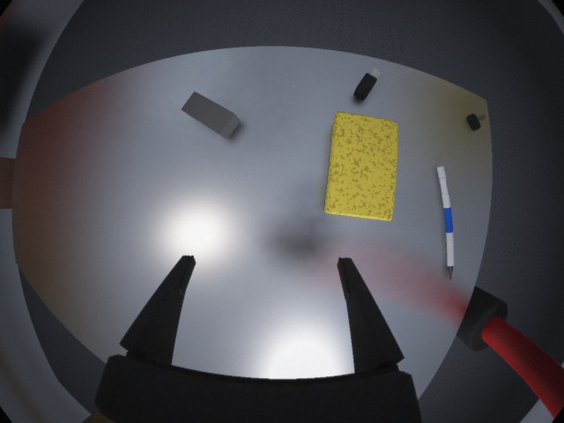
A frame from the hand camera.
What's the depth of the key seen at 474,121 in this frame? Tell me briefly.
The estimated depth of the key seen at 474,121 from the camera is 7.4 in.
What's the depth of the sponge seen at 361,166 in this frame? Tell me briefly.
The estimated depth of the sponge seen at 361,166 from the camera is 7.1 in.
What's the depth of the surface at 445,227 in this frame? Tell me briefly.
The estimated depth of the surface at 445,227 from the camera is 8.0 in.
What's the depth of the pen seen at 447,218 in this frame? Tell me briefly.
The estimated depth of the pen seen at 447,218 from the camera is 7.7 in.
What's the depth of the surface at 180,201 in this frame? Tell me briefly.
The estimated depth of the surface at 180,201 from the camera is 9.6 in.
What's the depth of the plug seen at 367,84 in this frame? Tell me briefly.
The estimated depth of the plug seen at 367,84 from the camera is 7.7 in.
